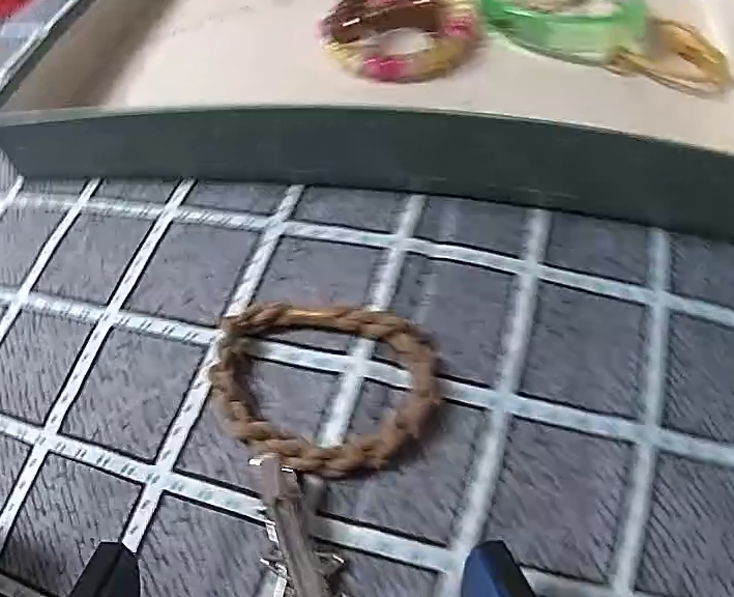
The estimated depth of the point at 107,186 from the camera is two hundred twenty millimetres.
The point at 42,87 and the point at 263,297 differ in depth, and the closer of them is the point at 263,297.
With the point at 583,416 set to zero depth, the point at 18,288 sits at forty-three millimetres.
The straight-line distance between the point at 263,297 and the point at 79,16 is one hundred seventy-six millimetres.
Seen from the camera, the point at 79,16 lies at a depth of two hundred forty-eight millimetres.
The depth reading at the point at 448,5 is two hundred forty-six millimetres.
